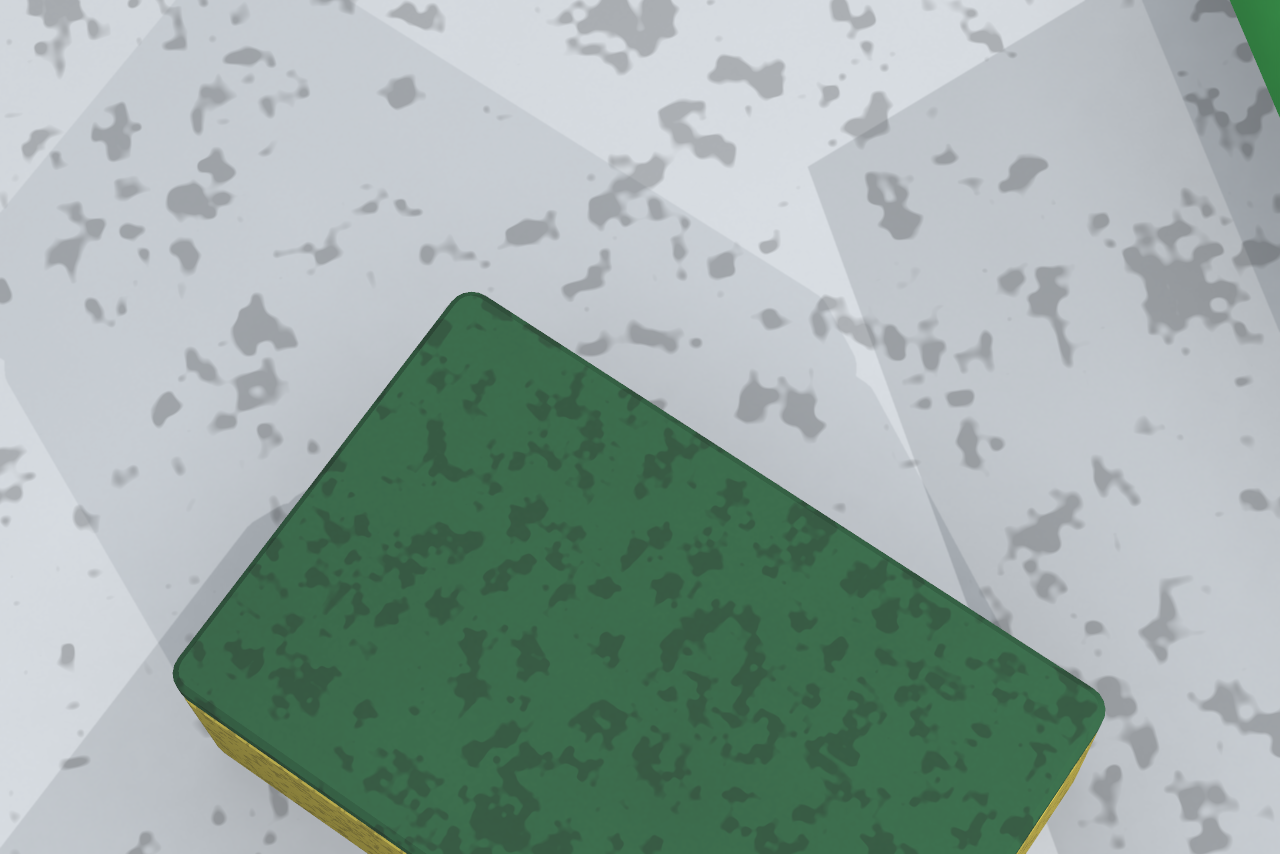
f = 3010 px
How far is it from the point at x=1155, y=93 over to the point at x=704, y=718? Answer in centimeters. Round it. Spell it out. fourteen centimetres
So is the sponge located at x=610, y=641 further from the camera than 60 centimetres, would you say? no
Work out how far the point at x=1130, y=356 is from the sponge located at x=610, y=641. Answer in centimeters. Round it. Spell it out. ten centimetres
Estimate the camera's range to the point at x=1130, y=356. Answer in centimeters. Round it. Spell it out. forty-seven centimetres
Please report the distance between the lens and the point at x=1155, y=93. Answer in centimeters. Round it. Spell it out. forty-eight centimetres
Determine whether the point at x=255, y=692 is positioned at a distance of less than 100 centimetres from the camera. yes
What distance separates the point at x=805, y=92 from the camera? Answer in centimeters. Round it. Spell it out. forty-eight centimetres
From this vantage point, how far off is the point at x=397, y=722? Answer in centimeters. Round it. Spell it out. forty-one centimetres
